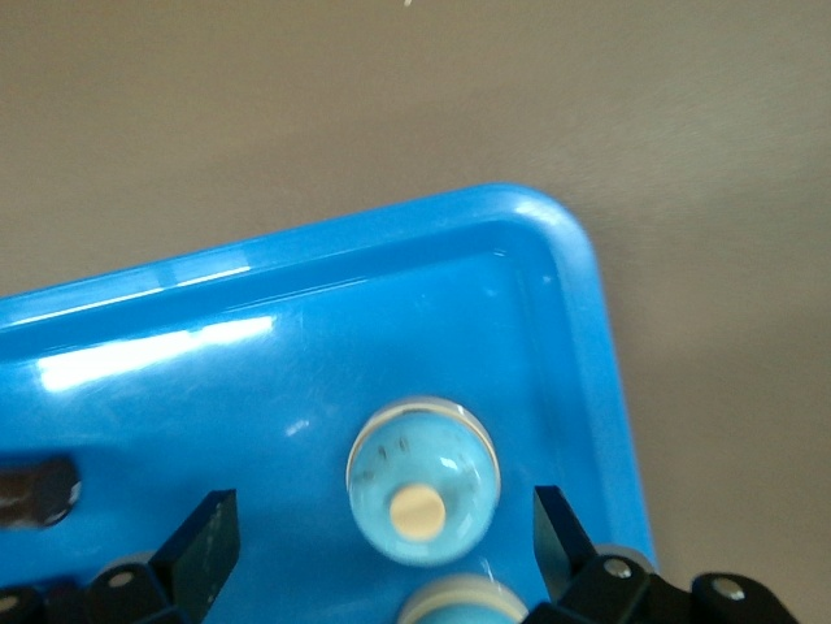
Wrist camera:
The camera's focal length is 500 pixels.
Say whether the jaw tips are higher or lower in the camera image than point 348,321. Lower
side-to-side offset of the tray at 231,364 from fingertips Left by 7.2 cm
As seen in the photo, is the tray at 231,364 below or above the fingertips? Above
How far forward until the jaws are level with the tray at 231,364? 6.5 cm
